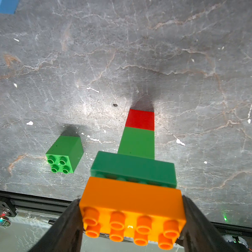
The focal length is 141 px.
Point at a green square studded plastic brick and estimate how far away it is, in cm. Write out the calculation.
Location: (65, 153)
Edge pixels: (46, 153), (82, 156)
Span in pixels = √((82 − 46)² + (156 − 153)²) = 36 px
True span ≈ 4.8 cm
Distance = focal length × true span / span in pixels = 141 × 4.8 / 36 = 18.8 cm
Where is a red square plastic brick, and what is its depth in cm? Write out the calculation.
Location: (140, 118)
Edge pixels: (127, 117), (154, 121)
Span in pixels = √((154 − 127)² + (121 − 117)²) = 27 px
True span ≈ 3.2 cm
Distance = focal length × true span / span in pixels = 141 × 3.2 / 27 = 16.7 cm
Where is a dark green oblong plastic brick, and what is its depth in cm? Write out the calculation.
Location: (132, 168)
Edge pixels: (93, 163), (175, 175)
Span in pixels = √((175 − 93)² + (175 − 163)²) = 83 px
True span ≈ 6.3 cm
Distance = focal length × true span / span in pixels = 141 × 6.3 / 83 = 10.7 cm
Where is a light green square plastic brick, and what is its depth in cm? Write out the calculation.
Location: (137, 142)
Edge pixels: (120, 139), (154, 145)
Span in pixels = √((154 − 120)² + (145 − 139)²) = 35 px
True span ≈ 3.2 cm
Distance = focal length × true span / span in pixels = 141 × 3.2 / 35 = 12.9 cm
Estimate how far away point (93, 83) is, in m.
0.169
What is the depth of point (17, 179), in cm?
28.9
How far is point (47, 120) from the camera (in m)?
0.204
